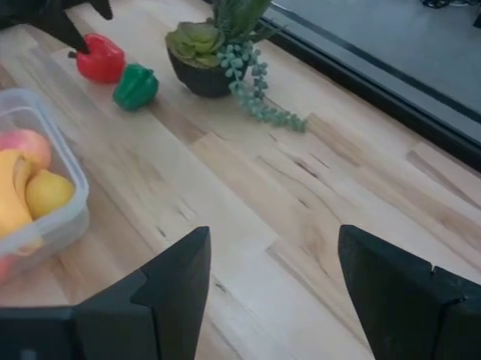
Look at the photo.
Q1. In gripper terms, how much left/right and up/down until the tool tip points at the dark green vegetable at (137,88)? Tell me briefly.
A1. 135 millimeters left and 26 millimeters up.

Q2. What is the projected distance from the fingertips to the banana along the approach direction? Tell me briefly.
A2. It's 132 millimeters.

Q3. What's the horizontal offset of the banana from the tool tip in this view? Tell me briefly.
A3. 202 millimeters left.

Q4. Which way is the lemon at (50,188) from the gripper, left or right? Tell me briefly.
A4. It's left for the lemon at (50,188).

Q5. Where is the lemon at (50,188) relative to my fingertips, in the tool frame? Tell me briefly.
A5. Shift 181 millimeters left, 49 millimeters down and 166 millimeters forward.

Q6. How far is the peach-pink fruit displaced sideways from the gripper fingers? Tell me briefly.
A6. Just about 225 millimeters left.

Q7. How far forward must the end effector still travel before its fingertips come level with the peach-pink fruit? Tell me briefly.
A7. Around 208 millimeters to go.

